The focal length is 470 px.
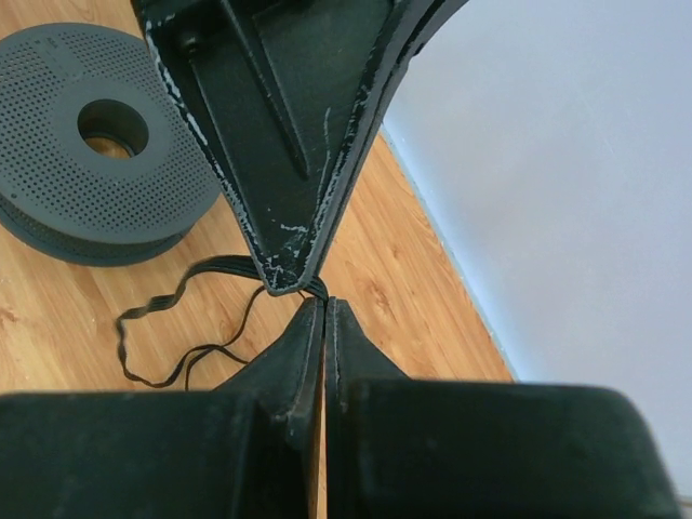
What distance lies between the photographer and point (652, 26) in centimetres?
45.3

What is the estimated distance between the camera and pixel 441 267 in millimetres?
652

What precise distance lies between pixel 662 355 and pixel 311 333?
1.926ft

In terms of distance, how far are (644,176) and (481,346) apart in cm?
28.6

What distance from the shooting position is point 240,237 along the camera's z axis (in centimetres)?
48.1

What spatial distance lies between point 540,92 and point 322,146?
498mm

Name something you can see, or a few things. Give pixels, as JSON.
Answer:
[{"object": "spool", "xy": [91, 141]}]

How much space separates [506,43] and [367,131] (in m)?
0.50

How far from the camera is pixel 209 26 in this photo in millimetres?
120

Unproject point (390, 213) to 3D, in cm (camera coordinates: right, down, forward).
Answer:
(5.9, -6.1, 62.5)

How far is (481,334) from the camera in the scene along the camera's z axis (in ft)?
2.16

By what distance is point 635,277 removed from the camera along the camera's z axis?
0.54 meters

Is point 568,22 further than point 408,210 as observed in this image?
No

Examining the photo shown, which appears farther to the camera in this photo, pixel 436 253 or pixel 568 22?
pixel 436 253

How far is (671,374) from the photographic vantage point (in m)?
0.56

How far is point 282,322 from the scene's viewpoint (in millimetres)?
480

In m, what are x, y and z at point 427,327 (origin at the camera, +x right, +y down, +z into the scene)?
(0.104, 0.086, 0.600)

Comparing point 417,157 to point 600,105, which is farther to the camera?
point 417,157
